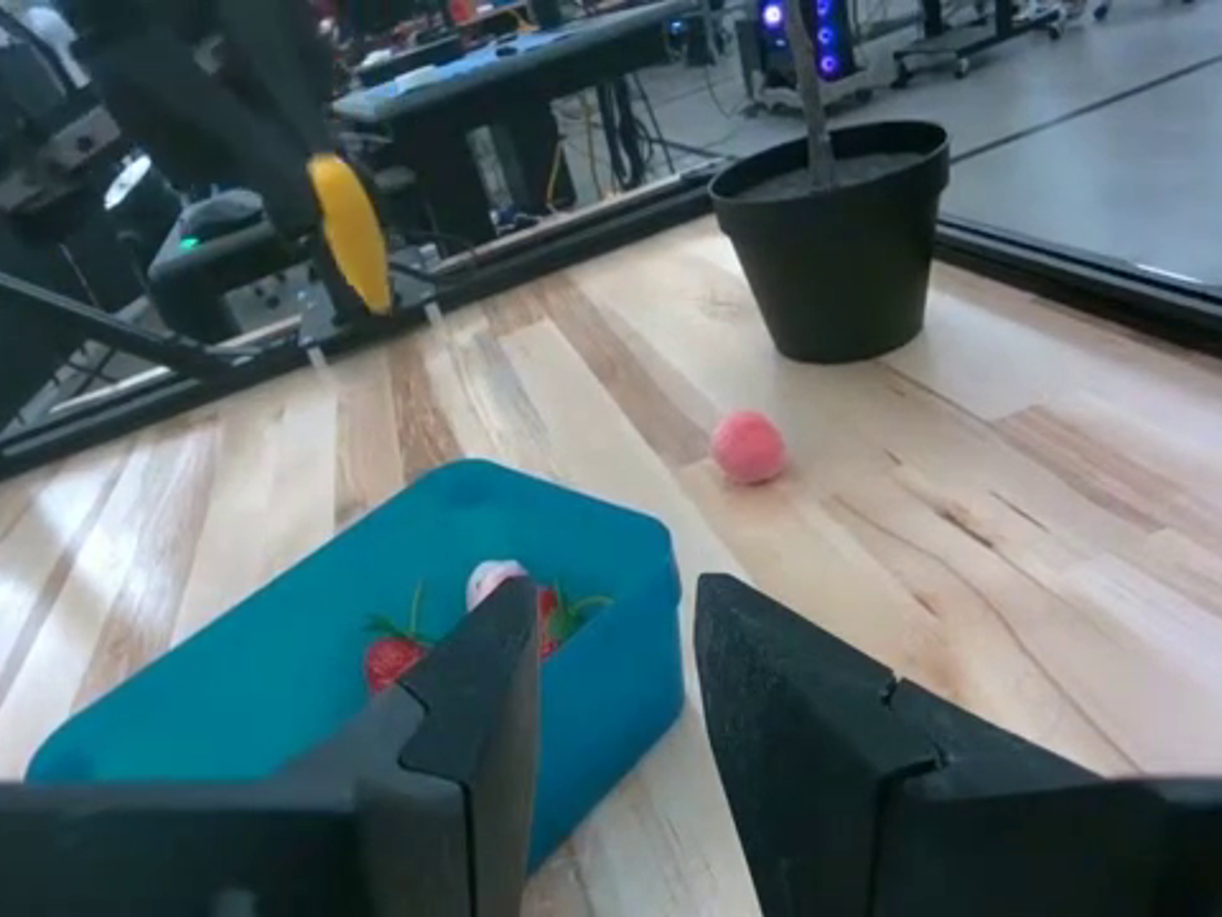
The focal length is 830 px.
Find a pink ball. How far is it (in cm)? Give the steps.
Position in the image: (749, 447)
Edge pixels: (749, 411), (749, 482)
Size in the image = 482 − 411 = 71 px
Physical size ≈ 3.3 cm
Depth = focal length × physical size / size in the image = 830 × 3.3 / 71 = 38.6 cm
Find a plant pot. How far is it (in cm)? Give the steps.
Position in the image: (833, 243)
Edge pixels: (745, 269), (933, 224)
Size in the image = √((933 − 745)² + (269 − 224)²) = 193 px
Physical size ≈ 9.4 cm
Depth = focal length × physical size / size in the image = 830 × 9.4 / 193 = 40.4 cm
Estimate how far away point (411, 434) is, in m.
0.54
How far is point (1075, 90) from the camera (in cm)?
340.0
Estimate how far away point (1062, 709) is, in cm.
24.1
